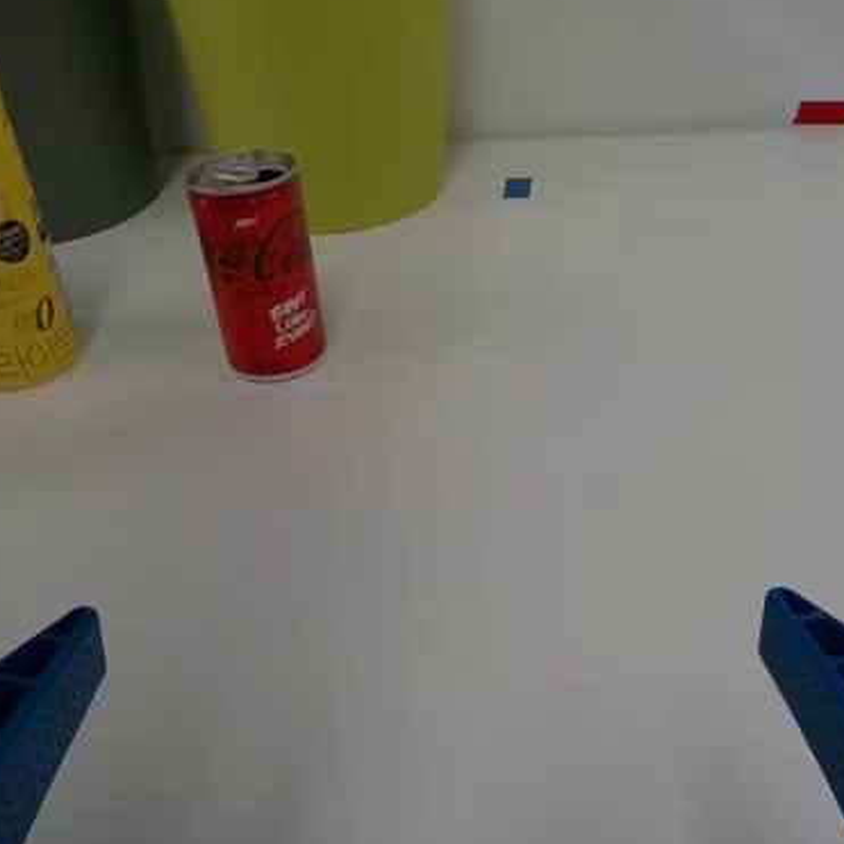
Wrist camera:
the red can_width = 0.05 m
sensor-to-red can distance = 0.40 m
